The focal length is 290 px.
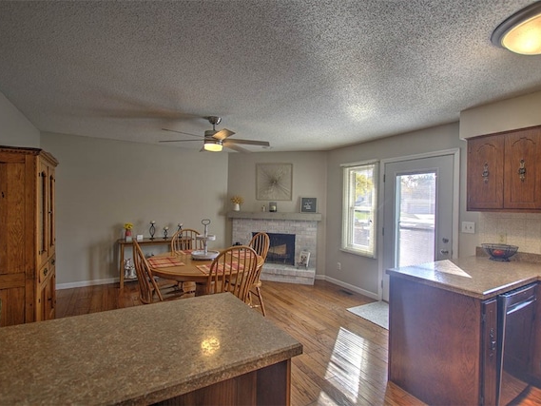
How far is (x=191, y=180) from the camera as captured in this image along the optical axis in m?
5.12

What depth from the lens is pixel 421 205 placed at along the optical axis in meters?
3.54

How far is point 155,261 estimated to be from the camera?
292 centimetres

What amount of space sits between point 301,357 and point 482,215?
2291mm

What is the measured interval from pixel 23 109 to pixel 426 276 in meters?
4.16

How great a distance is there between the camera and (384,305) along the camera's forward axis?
12.5ft

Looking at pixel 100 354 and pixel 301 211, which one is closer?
pixel 100 354

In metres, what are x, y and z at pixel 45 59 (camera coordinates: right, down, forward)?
(-1.57, -1.00, 1.93)

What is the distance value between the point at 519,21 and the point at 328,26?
927mm

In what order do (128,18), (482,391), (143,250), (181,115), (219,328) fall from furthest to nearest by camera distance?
(143,250) → (181,115) → (482,391) → (128,18) → (219,328)

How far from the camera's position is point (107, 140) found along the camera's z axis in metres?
4.40

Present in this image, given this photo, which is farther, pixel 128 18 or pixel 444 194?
pixel 444 194

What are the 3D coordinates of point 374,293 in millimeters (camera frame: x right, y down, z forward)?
(1468, 1285, 4121)

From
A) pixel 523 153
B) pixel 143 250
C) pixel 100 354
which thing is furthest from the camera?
pixel 143 250

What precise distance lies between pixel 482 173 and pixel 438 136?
0.81 meters

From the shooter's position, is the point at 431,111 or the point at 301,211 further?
the point at 301,211

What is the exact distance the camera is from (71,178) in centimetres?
415

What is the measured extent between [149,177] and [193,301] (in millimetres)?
3913

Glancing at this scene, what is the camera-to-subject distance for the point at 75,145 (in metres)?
4.17

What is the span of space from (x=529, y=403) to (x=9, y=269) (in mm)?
3769

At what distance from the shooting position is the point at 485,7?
1403mm

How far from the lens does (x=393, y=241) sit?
3.87m

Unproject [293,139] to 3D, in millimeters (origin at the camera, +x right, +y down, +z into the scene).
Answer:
(332, -939, 4238)
